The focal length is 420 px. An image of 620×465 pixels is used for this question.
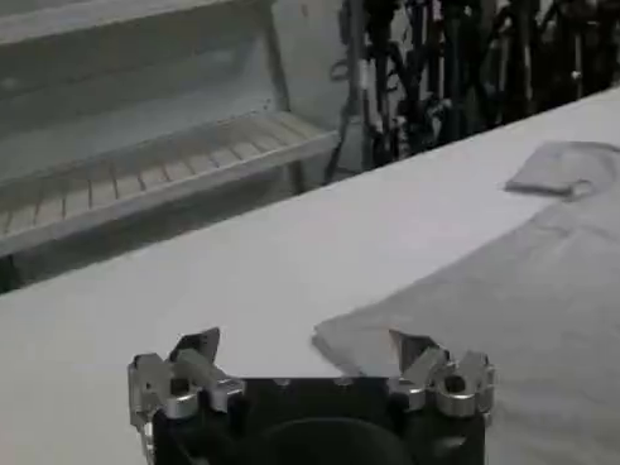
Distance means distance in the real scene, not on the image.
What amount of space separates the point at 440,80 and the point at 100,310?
1.240 m

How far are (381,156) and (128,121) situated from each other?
756 mm

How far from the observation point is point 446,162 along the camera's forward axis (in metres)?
0.659

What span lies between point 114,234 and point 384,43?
962 millimetres

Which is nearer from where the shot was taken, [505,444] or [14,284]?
[505,444]

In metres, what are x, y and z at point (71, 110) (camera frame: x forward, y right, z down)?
(1.079, -0.646, -0.330)

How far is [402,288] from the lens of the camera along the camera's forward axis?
0.416 meters

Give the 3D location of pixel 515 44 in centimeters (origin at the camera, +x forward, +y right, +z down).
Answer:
(139.9, 66.1, -60.6)

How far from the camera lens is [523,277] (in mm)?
407

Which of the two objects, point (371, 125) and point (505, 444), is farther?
point (371, 125)

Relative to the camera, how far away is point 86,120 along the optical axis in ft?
3.623

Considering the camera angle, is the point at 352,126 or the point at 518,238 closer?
the point at 518,238

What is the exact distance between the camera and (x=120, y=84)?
3.645 ft

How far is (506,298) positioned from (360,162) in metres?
1.101

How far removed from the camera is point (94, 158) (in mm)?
1139

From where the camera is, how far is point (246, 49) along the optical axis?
1229 mm

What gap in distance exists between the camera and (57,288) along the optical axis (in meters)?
0.492

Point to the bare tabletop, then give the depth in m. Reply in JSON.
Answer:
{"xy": [128, 303], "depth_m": 0.450}
